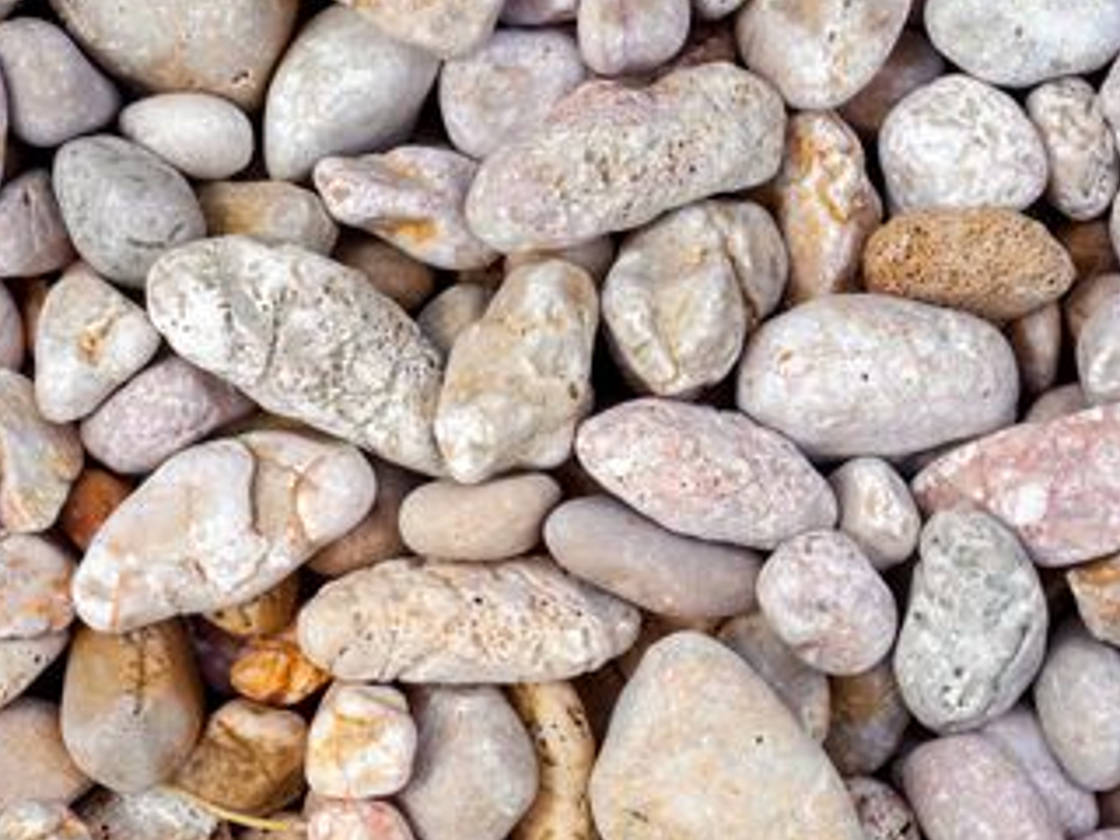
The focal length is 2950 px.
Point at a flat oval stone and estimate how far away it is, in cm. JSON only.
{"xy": [754, 820], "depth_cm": 43.3}
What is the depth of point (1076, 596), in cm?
44.7
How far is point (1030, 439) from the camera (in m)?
0.45
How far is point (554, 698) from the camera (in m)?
0.46
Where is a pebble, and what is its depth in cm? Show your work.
Pixel: (463, 624)
Edge pixels: (299, 624), (635, 624)
Size in the image = 635 − 299 = 336 px
Actual size ≈ 5.1 cm
Distance = focal length × actual size ÷ size in the image = 2950 × 5.1 ÷ 336 = 44.8 cm
